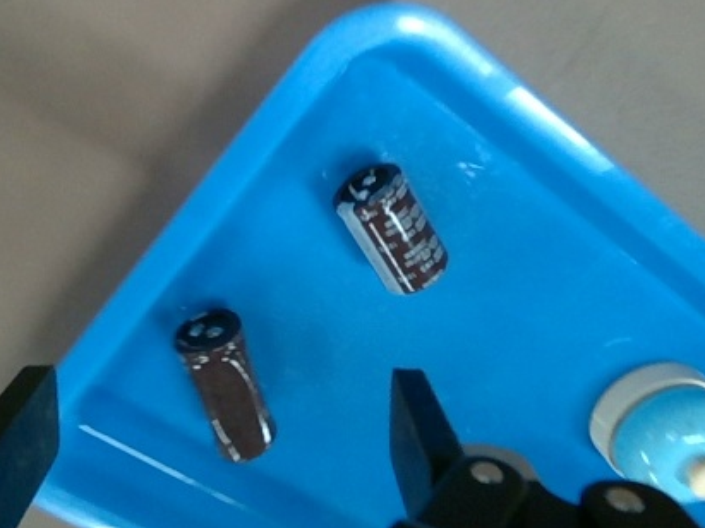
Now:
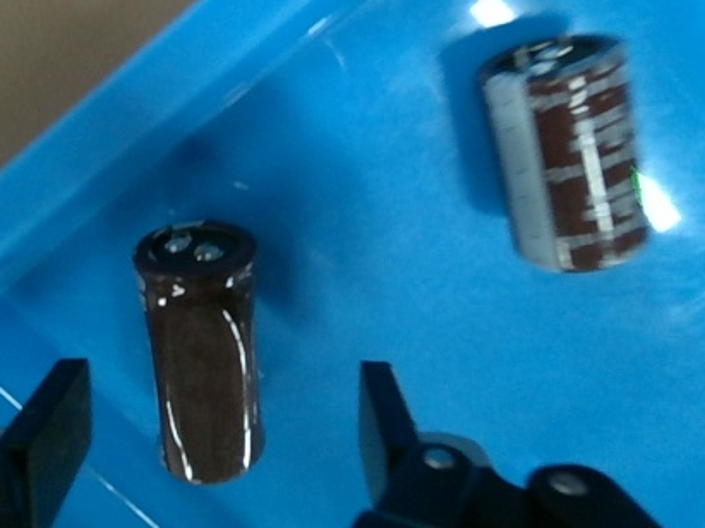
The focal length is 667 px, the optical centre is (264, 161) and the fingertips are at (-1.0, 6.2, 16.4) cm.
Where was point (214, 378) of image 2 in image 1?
[237, 400]
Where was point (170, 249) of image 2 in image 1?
[193, 335]
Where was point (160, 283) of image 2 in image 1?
[193, 357]
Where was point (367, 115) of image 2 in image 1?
[282, 230]
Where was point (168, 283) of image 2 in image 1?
[198, 356]
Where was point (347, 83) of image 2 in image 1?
[267, 217]
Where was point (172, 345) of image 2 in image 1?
[208, 388]
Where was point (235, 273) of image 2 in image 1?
[233, 339]
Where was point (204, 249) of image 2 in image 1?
[212, 330]
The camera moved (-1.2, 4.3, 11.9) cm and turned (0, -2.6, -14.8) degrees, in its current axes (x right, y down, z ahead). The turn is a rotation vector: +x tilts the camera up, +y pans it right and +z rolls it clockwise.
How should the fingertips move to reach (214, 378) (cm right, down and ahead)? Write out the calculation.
Same point in image 1: (237, 400)
Lens distortion: small, but the shift is too small to rely on once the turn is undone
Estimated depth ~ 15.7 cm
Right of the camera = (x - centre x) * depth / focal length = (214 - 264) * 15.7 / 667 = -1.2 cm
Down from the camera = (y - centre y) * depth / focal length = (378 - 161) * 15.7 / 667 = 5.1 cm
From the fingertips = (right, down, depth) - fingertips = (-1.2, 5.1, 15.7) - (-1.0, 6.2, 16.4) = (-0.2, -1.1, -0.7) cm
Would closing now pinch that exact spot? maybe
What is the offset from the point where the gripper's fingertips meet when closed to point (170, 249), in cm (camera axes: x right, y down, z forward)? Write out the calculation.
Same point in image 1: (193, 335)
Lens distortion: small
Without the rotation = (193, 335) rotated by (0, 2.6, 14.8) degrees = (181, 314)
Shift in y = 314 - 249 = 65 px
Pixels from centre = 314 - 161 = 153 px
Depth = (focal length * move down - pixels from centre * move ahead) / shift = (667 * 4.3 - 153 * 11.9) / 65 = (2868.1 - 1820.7) / 65 = 1047.4 / 65 = 16.1 cm
Right of the camera = (x - centre x) * depth / focal length = (170 - 264) * 16.1 / 667 = -2.3 cm
Down from the camera = (y - centre y) * depth / focal length = (249 - 161) * 16.1 / 667 = 2.1 cm
From the fingertips = (right, down, depth) - fingertips = (-2.3, 2.1, 16.1) - (-1.0, 6.2, 16.4) = (-1.3, -4.1, -0.3) cm
Would closing now pinch that exact spot? no
